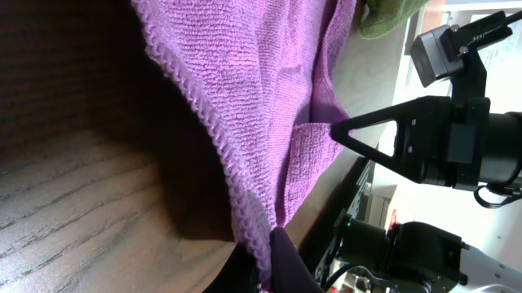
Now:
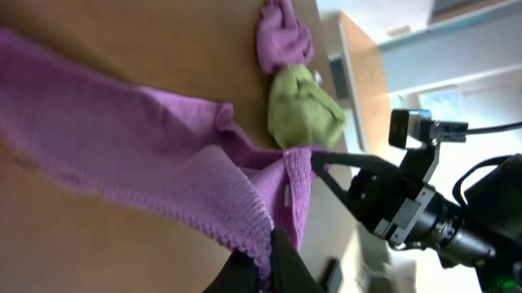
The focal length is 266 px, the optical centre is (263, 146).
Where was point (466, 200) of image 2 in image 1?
out of view
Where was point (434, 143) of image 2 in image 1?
moved
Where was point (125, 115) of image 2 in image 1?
out of view
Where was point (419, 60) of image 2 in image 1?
out of view
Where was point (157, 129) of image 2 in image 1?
out of view
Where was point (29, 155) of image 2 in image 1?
out of view
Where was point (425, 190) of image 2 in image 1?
moved
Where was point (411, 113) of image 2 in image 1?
moved
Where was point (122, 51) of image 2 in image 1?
out of view
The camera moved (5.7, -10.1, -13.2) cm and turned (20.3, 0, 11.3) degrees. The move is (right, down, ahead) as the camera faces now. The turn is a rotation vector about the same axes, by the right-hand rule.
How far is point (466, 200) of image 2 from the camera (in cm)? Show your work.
In image 1: out of view, so can't triangulate
Estimated depth ≈ 25.7 cm
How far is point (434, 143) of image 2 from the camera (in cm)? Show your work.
In image 1: it moved, so can't triangulate
Estimated depth ≈ 25.4 cm
